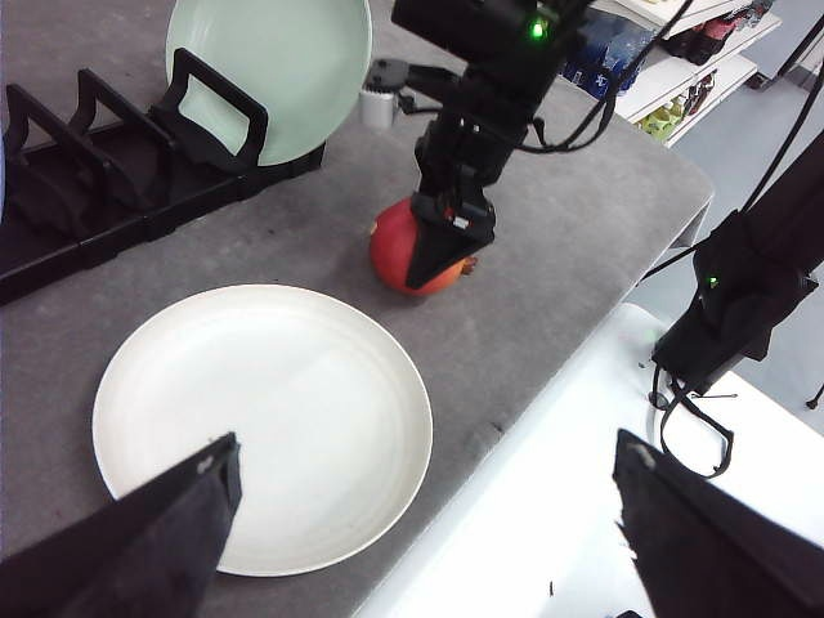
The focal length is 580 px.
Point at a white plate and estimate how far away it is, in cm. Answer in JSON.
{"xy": [278, 366], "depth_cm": 41.0}
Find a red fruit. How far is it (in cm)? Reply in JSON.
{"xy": [393, 231], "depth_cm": 45.4}
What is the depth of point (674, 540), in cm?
10.0
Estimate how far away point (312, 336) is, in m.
0.434
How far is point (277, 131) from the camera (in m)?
0.517
